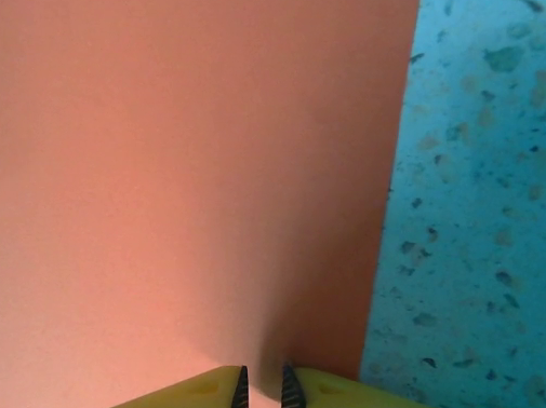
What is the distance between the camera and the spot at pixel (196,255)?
9.3 centimeters.
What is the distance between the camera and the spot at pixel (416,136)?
6.9 centimeters.
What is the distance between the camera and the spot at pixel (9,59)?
10.9 centimeters.
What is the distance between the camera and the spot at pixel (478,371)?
7.1 centimeters.
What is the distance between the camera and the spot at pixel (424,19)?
6.6 centimeters.
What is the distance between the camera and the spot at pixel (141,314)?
10.3 centimeters.
